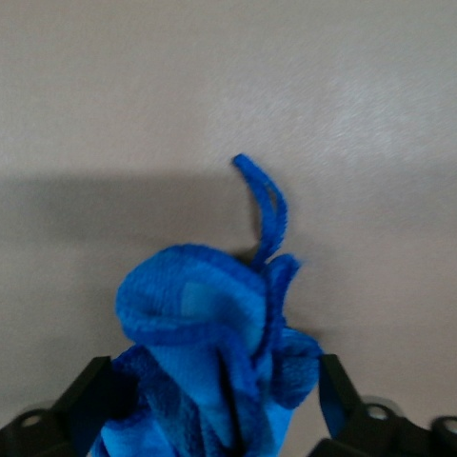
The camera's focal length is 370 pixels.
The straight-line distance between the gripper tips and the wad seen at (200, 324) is 2 inches.
